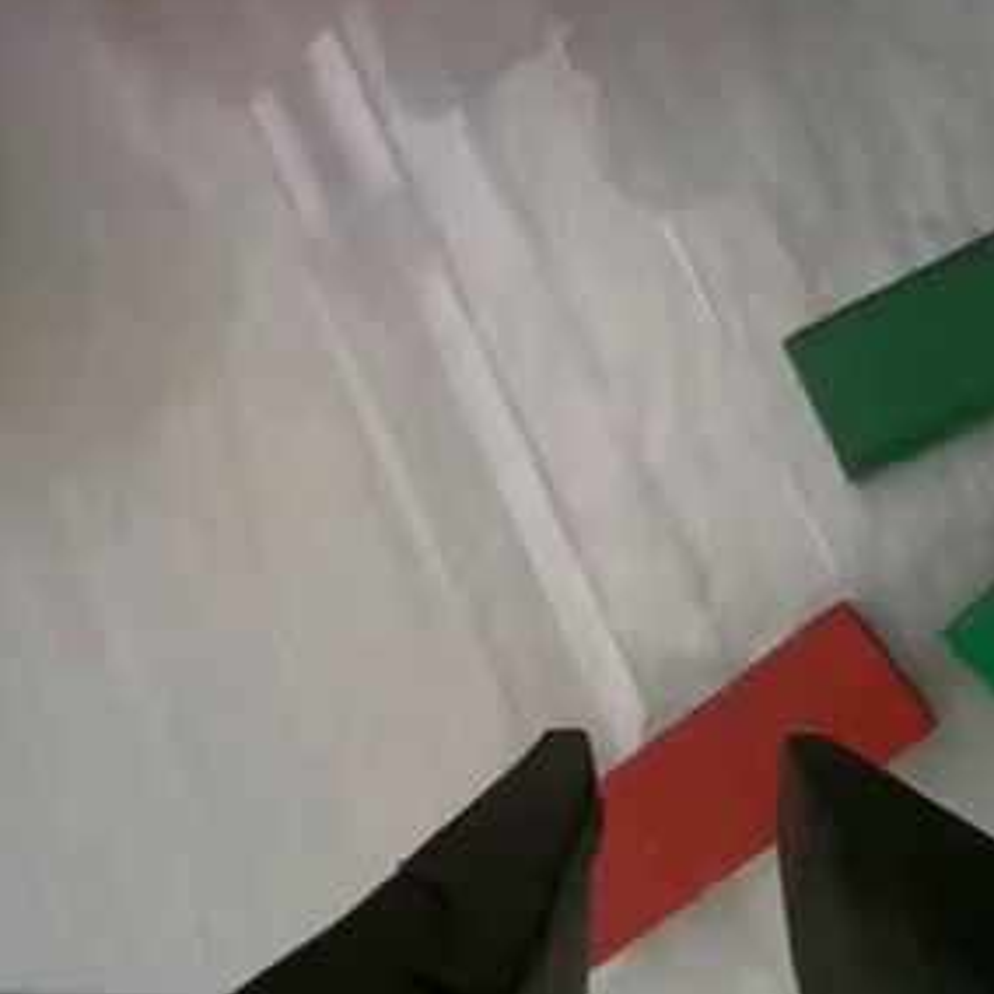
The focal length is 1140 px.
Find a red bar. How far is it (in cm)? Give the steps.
Pixel: (736, 789)
Edge pixels: (679, 720), (770, 848)
Apparent span = √((770 − 679)² + (848 − 720)²) = 157 px
Real span ≈ 2.5 cm
Depth = focal length × real span ÷ apparent span = 1140 × 2.5 ÷ 157 = 18.2 cm
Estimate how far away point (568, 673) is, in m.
0.210
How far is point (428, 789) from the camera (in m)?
0.219
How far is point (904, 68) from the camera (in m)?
0.193
